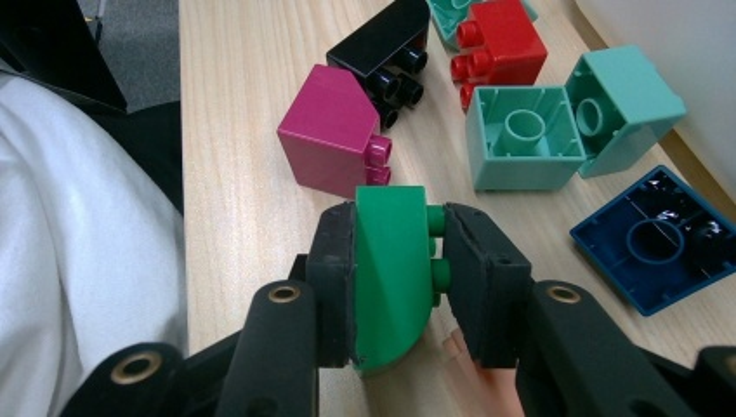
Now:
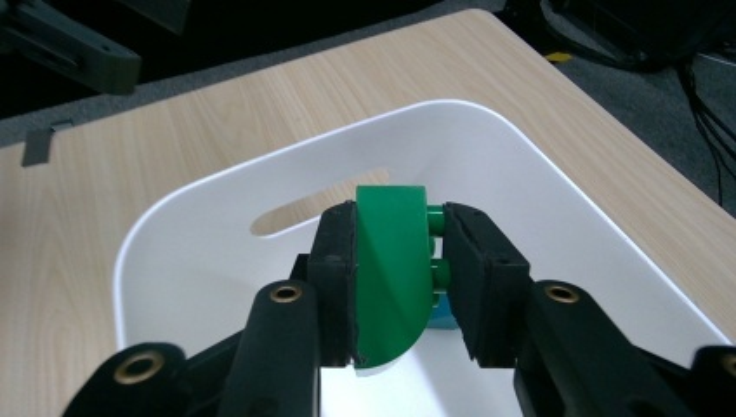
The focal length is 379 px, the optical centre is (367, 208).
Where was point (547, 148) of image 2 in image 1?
out of view
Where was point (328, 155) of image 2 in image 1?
out of view
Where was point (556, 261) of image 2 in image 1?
out of view
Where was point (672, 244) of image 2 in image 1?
out of view
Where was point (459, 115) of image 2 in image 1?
out of view
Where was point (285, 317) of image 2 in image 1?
on the gripper
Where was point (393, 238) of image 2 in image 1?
moved
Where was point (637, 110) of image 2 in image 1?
out of view
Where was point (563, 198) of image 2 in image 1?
out of view
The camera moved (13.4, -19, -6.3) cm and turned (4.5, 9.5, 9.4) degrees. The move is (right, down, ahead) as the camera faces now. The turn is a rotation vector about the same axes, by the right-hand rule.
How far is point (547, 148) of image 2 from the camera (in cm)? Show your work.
In image 1: out of view, so can't triangulate
Depth ~ 36.6 cm
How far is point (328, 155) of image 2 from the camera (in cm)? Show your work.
In image 1: out of view, so can't triangulate
Depth ~ 18.1 cm
